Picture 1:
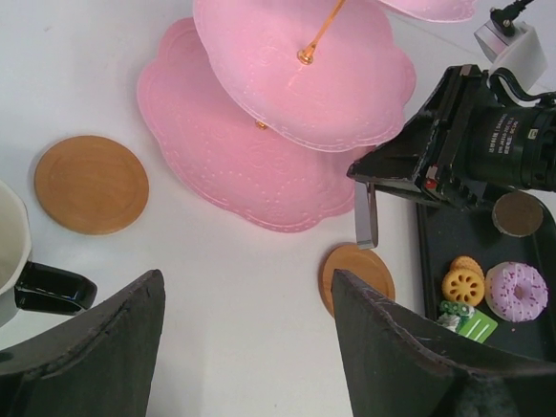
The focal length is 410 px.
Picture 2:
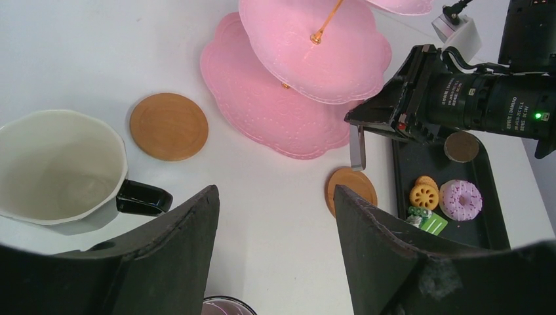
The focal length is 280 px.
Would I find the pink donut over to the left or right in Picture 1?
right
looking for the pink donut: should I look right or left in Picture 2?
right
